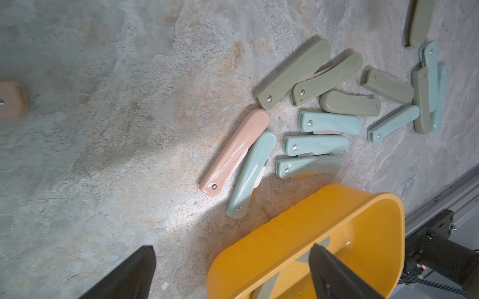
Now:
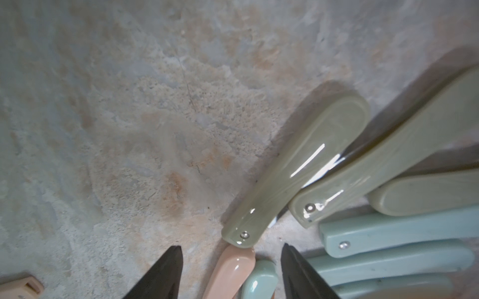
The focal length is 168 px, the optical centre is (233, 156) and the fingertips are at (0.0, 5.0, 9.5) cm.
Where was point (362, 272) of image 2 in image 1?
[313, 144]
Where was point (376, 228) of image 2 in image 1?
[324, 116]
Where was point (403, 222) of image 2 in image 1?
[333, 114]
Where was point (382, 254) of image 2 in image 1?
[323, 133]
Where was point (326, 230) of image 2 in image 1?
[304, 112]
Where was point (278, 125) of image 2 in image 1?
[297, 44]
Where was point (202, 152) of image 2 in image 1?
[260, 38]
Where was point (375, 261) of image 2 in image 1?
[319, 138]
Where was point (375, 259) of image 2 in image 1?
[320, 135]
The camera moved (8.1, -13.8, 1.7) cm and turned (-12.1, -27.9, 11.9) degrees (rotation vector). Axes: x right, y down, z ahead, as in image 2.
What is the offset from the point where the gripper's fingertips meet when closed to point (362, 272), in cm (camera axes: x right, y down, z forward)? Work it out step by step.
In image 1: (313, 144)
Lens distortion: small
Corrected for the turn = (313, 144) rotated by (12.1, 27.9, -11.9) degrees = (458, 51)
Disparity in y = 51 - 272 = -221 px
Pixels from centre = 51 - 156 = -105 px
Depth = (focal length * move down - pixels from centre * move ahead) / disparity = (168 * (-13.8) - (-105) * 1.7) / (-221) = (-2318.4 - (-178.5)) / (-221) = -2139.9 / (-221) = 9.7 cm
Right of the camera ≈ 7.5 cm
Down from the camera ≈ 6.3 cm
From the fingertips = (right, down, depth) - fingertips = (7.5, 6.3, 9.7) - (0.0, 5.0, 9.5) = (7.5, 1.3, 0.2) cm
Between the fingers? no
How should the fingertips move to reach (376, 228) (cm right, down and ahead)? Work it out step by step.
In image 1: (324, 116)
Lens distortion: small
Corrected for the turn = (324, 116) rotated by (12.1, 27.9, -11.9) degrees = (485, -9)
Disparity in y = -9 - 228 = -237 px
Pixels from centre = -9 - 156 = -165 px
Depth = (focal length * move down - pixels from centre * move ahead) / disparity = (168 * (-13.8) - (-165) * 1.7) / (-237) = (-2318.4 - (-280.5)) / (-237) = -2037.9 / (-237) = 8.6 cm
Right of the camera ≈ 7.4 cm
Down from the camera ≈ 3.5 cm
From the fingertips = (right, down, depth) - fingertips = (7.4, 3.5, 8.6) - (0.0, 5.0, 9.5) = (7.4, -1.5, -0.9) cm
Between the fingers? no
